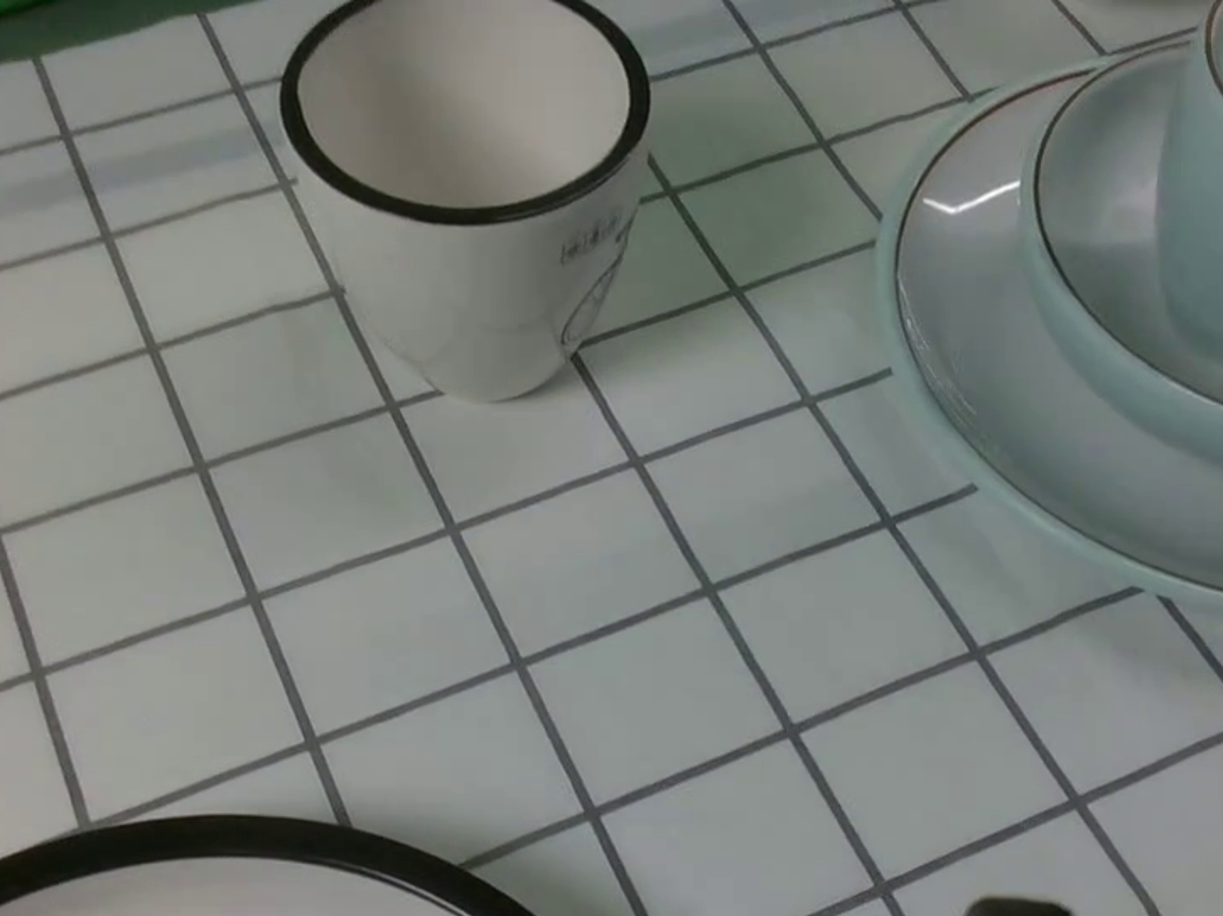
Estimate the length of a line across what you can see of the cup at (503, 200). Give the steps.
Real size ≈ 7.0 cm
Endpoints: (302, 200), (636, 200)
Apparent size = 636 - 302 = 334 px
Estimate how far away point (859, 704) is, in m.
0.34
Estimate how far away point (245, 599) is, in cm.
34.9
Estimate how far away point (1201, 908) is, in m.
0.32
